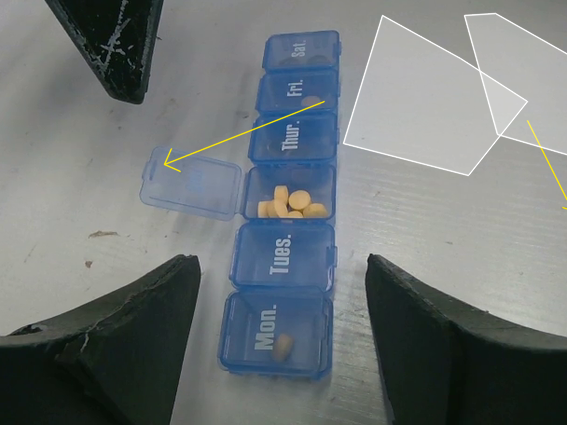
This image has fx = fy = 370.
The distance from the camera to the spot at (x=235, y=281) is five inches.
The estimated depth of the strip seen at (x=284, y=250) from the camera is five inches.
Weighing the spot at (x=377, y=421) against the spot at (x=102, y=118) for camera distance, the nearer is the spot at (x=377, y=421).
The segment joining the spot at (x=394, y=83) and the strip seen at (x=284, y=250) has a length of five inches.
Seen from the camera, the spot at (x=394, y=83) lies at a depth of eight inches.
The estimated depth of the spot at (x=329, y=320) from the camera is five inches.
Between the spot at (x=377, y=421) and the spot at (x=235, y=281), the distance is three inches.
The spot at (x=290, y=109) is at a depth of seven inches.
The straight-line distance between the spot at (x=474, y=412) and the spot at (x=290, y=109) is six inches.
